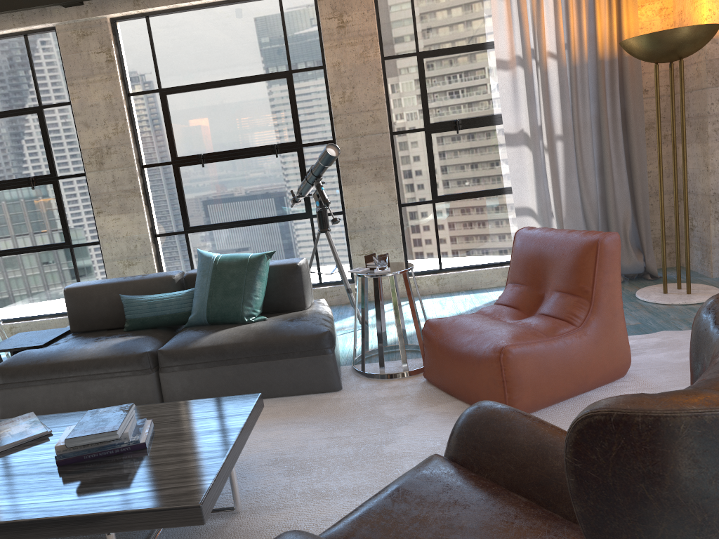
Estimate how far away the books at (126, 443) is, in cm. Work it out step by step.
Endpoints: (54, 447), (153, 433)
Physical size ≈ 38.4 cm
Size in the image = √((153 − 54)² + (447 − 433)²) = 100 px
Focal length ≈ 620 px
Distance = focal length × physical size ÷ size in the image = 620 × 38.4 ÷ 100 = 238.1 cm
